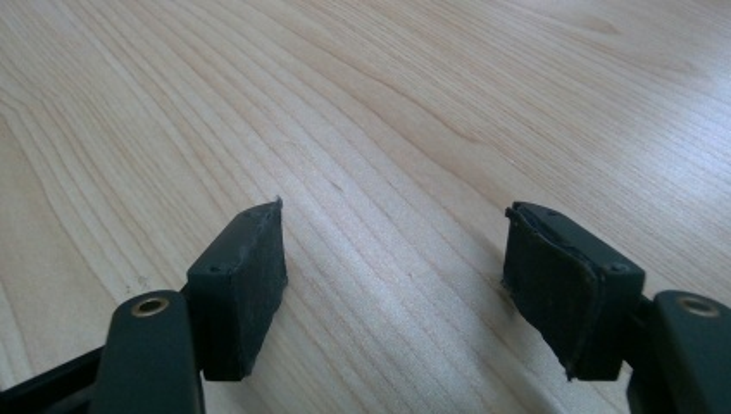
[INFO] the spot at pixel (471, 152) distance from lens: 0.129 m
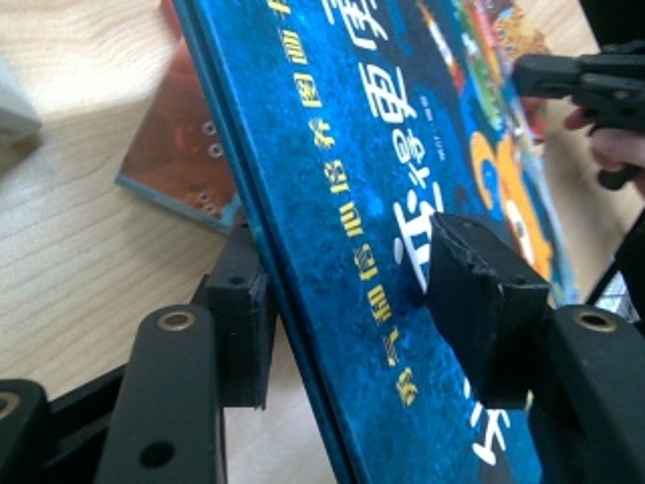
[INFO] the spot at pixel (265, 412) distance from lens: 0.201 m
